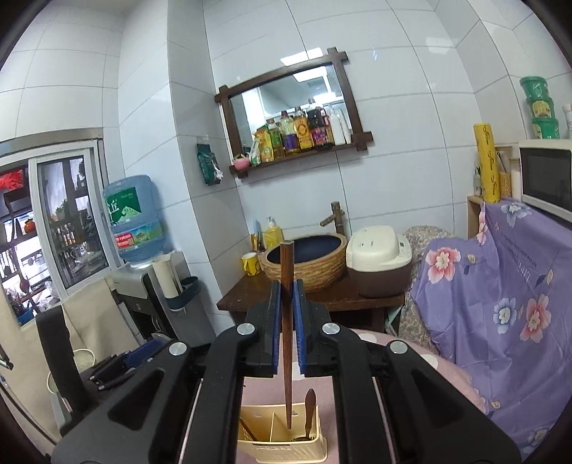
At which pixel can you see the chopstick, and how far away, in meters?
(286, 314), 0.122 meters

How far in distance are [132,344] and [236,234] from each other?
2.930 ft

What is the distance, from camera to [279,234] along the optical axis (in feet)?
3.992

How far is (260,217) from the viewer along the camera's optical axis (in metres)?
1.264

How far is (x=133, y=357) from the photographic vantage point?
16.9cm

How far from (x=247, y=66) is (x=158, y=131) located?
64.8 cm

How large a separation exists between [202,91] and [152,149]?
44.6 cm

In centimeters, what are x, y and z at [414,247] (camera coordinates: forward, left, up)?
(81.9, -54.0, -7.2)

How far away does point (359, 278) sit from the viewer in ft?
2.269

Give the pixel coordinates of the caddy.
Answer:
(282, 437)

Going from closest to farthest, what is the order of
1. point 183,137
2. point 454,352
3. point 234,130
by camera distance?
point 454,352
point 183,137
point 234,130

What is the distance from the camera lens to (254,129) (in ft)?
3.733

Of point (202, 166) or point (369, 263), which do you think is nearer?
point (369, 263)

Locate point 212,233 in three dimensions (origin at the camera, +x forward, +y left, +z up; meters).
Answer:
(1.005, 0.352, -0.013)

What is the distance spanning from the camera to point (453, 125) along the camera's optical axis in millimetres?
791

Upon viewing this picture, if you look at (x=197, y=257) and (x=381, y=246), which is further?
(x=197, y=257)

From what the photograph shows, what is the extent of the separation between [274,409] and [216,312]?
883 mm

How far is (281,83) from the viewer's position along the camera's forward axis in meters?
1.003

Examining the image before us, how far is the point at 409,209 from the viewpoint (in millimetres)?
1006
